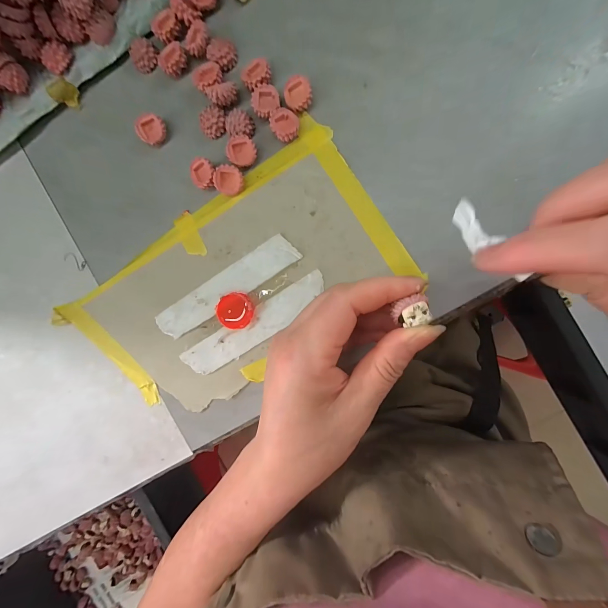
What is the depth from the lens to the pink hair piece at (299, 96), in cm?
19.4
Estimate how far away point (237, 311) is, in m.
0.20
